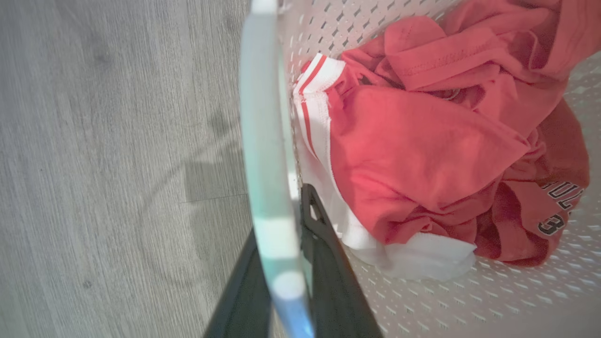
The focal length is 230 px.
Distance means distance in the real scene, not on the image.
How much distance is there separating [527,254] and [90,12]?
18.05 inches

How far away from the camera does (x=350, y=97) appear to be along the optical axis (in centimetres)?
16.7

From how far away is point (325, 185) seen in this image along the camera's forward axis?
0.515 feet

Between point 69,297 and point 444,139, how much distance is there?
418mm

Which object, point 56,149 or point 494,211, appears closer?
point 494,211

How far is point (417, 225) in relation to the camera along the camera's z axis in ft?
0.553

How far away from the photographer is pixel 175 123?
0.241 metres

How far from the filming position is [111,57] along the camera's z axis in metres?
0.234

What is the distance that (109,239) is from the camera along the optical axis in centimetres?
24.8

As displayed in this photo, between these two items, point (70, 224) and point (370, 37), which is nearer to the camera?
point (370, 37)

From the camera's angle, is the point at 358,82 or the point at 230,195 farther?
the point at 230,195

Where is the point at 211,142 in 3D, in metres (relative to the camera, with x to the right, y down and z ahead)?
(-0.093, -0.021, 0.244)

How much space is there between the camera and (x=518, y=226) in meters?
0.170

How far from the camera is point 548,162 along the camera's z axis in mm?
190

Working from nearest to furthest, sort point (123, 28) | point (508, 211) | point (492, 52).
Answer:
point (492, 52) → point (508, 211) → point (123, 28)

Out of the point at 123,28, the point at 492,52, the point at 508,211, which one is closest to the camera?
the point at 492,52

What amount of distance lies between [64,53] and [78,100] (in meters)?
0.053

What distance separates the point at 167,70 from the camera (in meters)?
0.237

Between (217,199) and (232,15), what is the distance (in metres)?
0.195

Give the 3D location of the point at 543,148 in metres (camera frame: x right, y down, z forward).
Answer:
(0.205, -0.011, 0.183)

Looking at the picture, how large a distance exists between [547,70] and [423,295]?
0.179 meters

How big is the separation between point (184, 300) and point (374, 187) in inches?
9.84

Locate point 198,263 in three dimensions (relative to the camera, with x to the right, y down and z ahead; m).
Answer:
(-0.113, 0.114, 0.255)
